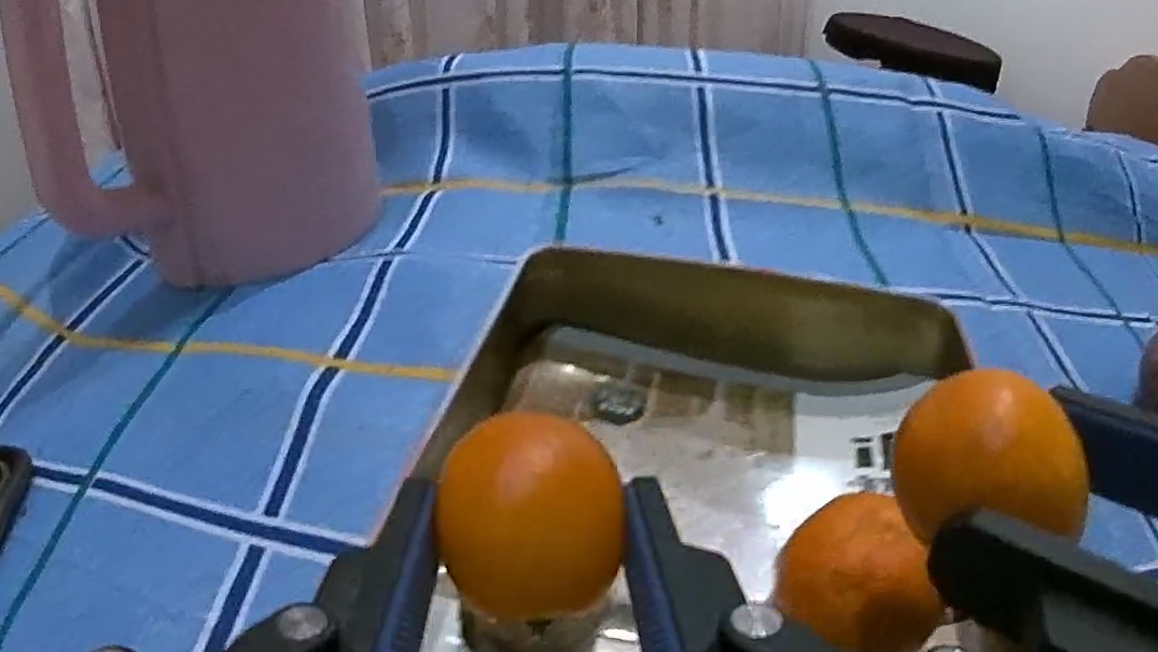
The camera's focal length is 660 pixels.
1. In physical terms, which is narrower: the orange located at (527, 505) or the pink jug?
The orange.
2. quick depth q: does the orange located at (527, 505) need to go farther from the cam or closer to the cam to get to the pink jug?
Farther.
3. Determine if the orange located at (527, 505) sits right or left of the pink jug in the picture.
Right.
4. For the orange located at (527, 505) to reach the pink jug, which vertical direction in the image does it need to move?
Up.
